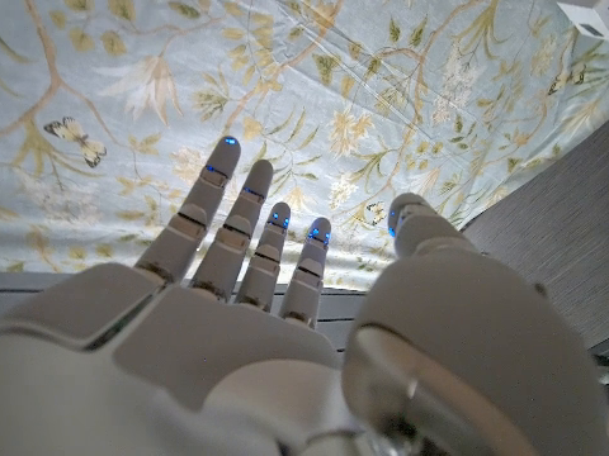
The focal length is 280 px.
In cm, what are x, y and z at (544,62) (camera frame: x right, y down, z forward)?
(52.0, -33.5, 69.8)

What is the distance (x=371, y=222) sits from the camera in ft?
2.672

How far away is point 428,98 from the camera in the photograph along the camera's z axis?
63.1 cm

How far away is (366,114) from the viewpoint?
59.5 centimetres

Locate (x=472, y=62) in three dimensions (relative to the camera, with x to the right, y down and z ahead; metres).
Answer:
(0.331, -0.306, 0.619)

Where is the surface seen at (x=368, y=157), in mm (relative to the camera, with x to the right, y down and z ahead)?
(141, -148, 670)

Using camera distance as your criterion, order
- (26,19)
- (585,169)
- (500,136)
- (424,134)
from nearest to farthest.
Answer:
(26,19) < (424,134) < (500,136) < (585,169)

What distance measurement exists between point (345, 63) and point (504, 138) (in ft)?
1.743

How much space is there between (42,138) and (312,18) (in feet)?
1.489

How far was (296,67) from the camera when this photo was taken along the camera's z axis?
1.594 ft

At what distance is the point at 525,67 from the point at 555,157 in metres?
0.334

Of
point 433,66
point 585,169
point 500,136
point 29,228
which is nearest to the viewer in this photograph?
point 29,228

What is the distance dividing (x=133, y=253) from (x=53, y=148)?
245 millimetres

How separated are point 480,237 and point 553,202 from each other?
390 mm

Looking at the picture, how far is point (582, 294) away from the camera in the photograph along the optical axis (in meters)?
1.553

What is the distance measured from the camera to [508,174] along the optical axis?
91.0cm

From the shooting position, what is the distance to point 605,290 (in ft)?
4.957

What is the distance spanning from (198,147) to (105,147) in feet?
0.495

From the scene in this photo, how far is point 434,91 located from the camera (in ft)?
2.057

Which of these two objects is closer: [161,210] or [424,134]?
[161,210]

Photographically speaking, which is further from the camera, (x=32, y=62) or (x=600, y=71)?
(x=600, y=71)

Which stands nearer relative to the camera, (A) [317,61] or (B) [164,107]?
(B) [164,107]

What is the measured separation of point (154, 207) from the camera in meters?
0.539
